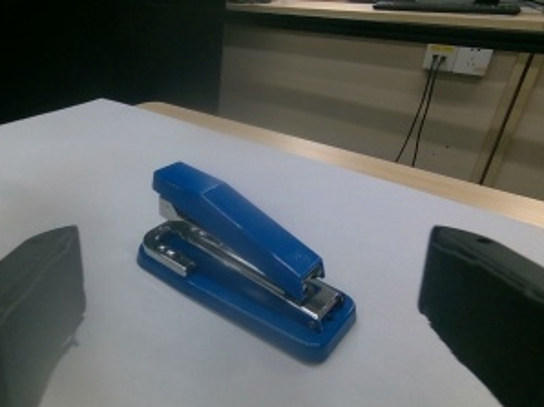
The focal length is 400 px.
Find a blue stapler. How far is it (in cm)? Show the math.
Position in the image: (221, 252)
Edges: (161, 211), (348, 328)
Size in the image = √((348 − 161)² + (328 − 211)²) = 221 px
Real size ≈ 12.9 cm
Depth = focal length × real size ÷ size in the image = 400 × 12.9 ÷ 221 = 23.3 cm
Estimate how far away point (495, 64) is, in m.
1.137
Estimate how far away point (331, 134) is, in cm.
148.7
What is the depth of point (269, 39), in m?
1.472
